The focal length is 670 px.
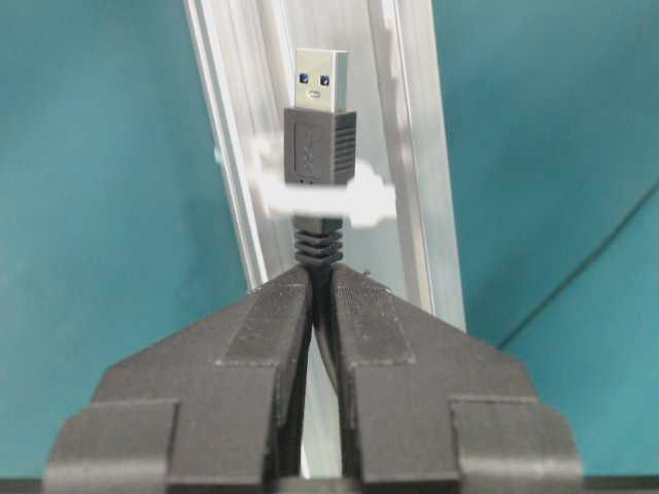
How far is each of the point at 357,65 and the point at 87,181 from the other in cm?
8.2

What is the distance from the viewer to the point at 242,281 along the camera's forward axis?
0.21 meters

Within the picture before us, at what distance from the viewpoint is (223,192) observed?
0.20 m

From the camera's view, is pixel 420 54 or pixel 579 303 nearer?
pixel 420 54

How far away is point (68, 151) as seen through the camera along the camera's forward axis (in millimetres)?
183

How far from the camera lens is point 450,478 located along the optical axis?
0.07m

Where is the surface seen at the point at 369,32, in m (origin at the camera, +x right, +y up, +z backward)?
(0.012, 0.062, -0.183)

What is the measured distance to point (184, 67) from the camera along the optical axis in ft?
0.61

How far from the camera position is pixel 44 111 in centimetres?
17.8

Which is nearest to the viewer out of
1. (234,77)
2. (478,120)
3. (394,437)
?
(394,437)

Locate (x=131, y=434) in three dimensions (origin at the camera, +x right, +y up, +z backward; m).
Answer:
(-0.021, -0.019, -0.071)

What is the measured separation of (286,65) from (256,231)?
4.5 cm

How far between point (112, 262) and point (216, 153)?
44mm

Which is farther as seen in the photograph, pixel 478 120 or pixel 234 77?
pixel 478 120

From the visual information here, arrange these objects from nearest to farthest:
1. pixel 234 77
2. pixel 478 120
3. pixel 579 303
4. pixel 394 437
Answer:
1. pixel 394 437
2. pixel 234 77
3. pixel 478 120
4. pixel 579 303

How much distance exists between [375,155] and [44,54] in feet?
0.30

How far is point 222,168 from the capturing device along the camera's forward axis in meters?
0.20

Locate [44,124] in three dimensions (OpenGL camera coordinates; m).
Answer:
(-0.075, 0.036, -0.179)

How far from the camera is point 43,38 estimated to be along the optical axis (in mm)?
174

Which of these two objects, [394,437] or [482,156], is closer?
[394,437]

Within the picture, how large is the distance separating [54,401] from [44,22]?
0.11 m

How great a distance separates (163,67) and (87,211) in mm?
46

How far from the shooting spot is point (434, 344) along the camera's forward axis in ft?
0.31
